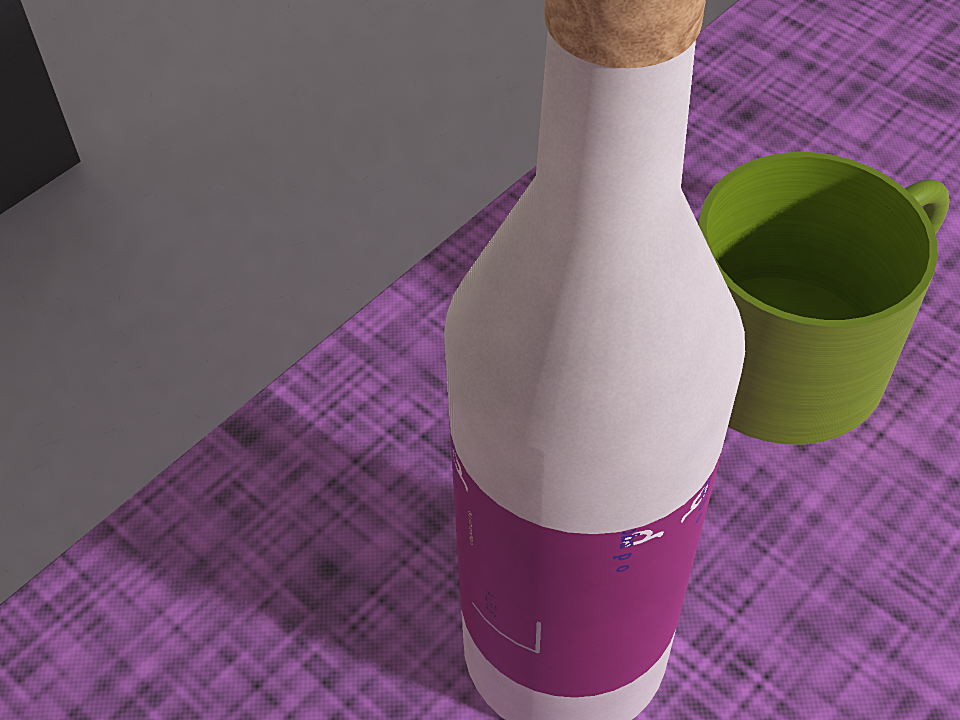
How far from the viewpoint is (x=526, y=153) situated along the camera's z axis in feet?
6.048

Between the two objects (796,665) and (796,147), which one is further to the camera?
(796,147)

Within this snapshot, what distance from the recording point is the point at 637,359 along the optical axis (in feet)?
0.929

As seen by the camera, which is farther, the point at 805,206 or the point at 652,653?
the point at 805,206

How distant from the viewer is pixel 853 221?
0.524m

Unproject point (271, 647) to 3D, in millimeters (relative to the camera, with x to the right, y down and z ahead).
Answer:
(-78, 107, 468)

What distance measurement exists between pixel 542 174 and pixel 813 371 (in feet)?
0.797

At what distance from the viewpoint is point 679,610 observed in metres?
0.409

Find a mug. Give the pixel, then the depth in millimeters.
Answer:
[823,269], 553 millimeters

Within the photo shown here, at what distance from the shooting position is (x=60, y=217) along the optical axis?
1.781 metres

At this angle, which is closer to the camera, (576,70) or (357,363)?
(576,70)

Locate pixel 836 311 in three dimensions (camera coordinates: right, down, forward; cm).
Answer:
(15.7, -2.1, 55.4)

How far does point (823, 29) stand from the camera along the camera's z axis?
2.214ft

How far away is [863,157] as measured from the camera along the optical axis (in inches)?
24.27

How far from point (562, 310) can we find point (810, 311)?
0.996 feet

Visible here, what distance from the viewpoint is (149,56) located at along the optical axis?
1.987 m

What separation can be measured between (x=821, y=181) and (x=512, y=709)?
246 millimetres

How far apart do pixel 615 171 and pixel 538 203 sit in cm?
2.7
